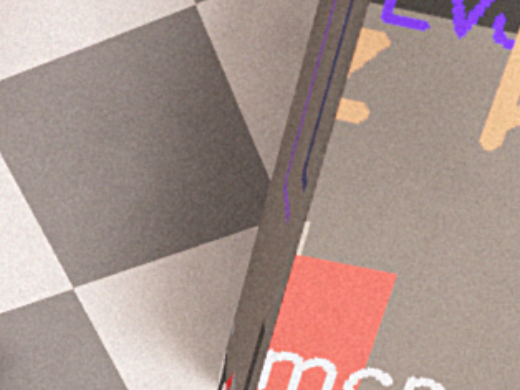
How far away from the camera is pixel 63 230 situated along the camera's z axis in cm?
14.9

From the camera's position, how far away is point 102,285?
0.154 m

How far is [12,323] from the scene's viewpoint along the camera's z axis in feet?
0.516

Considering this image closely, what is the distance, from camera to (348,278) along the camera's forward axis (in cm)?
11.9

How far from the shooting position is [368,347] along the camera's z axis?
124mm

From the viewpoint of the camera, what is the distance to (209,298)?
156 mm

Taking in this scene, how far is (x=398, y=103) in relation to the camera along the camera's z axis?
10.7cm

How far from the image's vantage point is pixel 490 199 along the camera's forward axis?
0.373ft

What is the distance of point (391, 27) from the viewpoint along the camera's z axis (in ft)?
0.338
